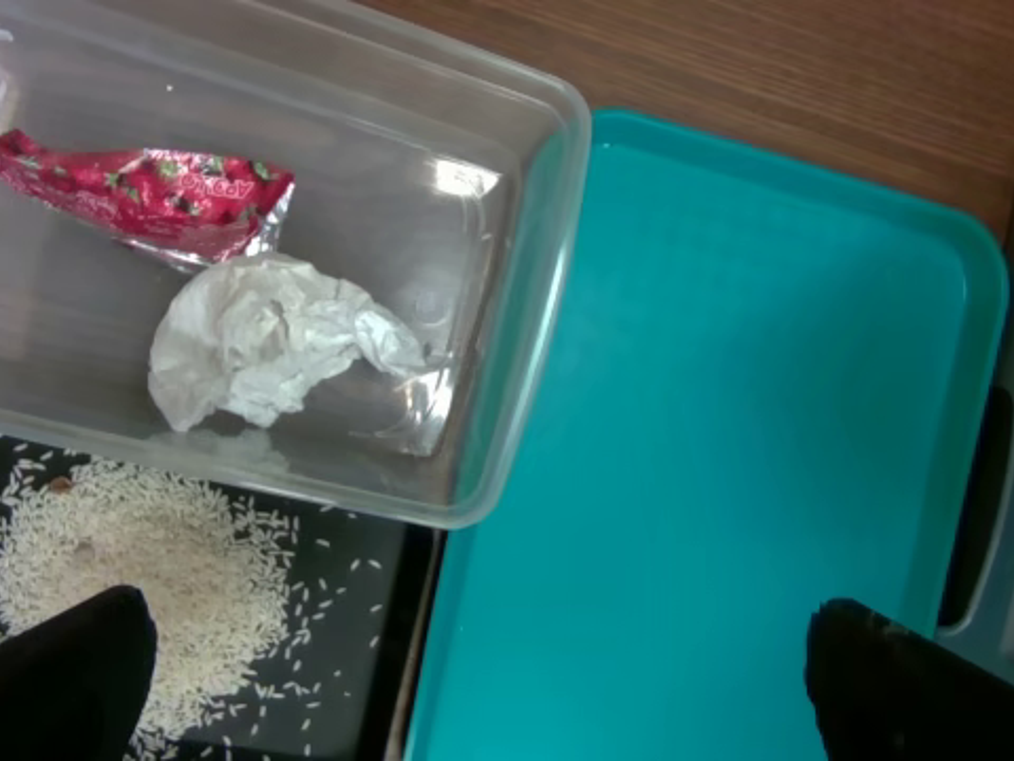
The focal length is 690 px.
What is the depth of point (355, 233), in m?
0.36
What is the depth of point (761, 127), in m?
0.40
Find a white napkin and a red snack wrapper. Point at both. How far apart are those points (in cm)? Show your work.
White napkin: pixel (267, 328), depth ≈ 32.4 cm
Red snack wrapper: pixel (193, 208), depth ≈ 32.7 cm
Gap in the image plane ≈ 6.8 cm
Depth gap = 32.7 - 32.4 = 0.3 cm
Straight-line distance = sqrt(gap in the image plane^2 + depth gap^2) = sqrt(6.8^2 + 0.3^2) = 6.8 cm
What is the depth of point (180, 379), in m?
0.30
